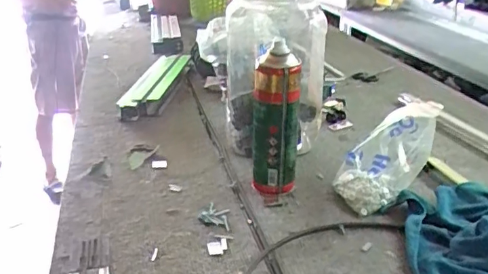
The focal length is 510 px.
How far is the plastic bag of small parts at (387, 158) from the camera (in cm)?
74.7
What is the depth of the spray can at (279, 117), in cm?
73.2
